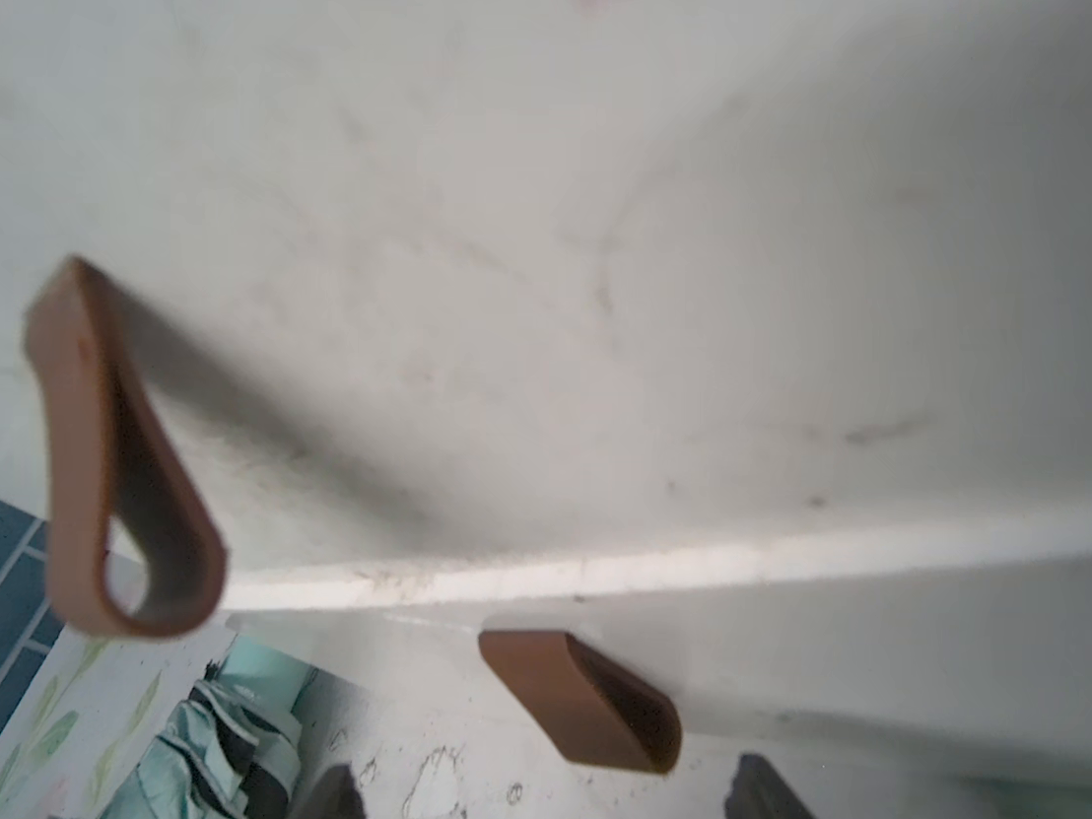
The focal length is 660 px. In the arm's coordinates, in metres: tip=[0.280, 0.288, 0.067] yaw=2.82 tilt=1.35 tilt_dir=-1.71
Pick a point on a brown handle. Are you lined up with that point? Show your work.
Brown handle: at (119, 472)
Going straight down, the gripper lands at: (530, 785)
Offset right in the image ≈ 0.007 m (measured in the arm's xy plane; from this camera angle, the point appears left of the landing spot)
Offset up in the image ≈ 0.005 m
Image right, in the arm's axes = (cos(yaw), sin(yaw)) = (cos(2.82), sin(2.82)) = (-0.949, 0.316)
Image up, in the arm's axes = (-sin(yaw), cos(yaw)) = (-0.316, -0.949)
Move = offset right × image right + offset up × image up = 0.007 × (-0.949, 0.316) + 0.005 × (-0.316, -0.949) = (-0.008, -0.003) m
Goal = tip + move = (0.280, 0.288) + (-0.008, -0.003) = (0.272, 0.285) m
Distance to move = √((-0.008)² + (-0.003)²) = 0.009 m
Lined up (within 0.02 m)? 0.009 < 0.02, so yes
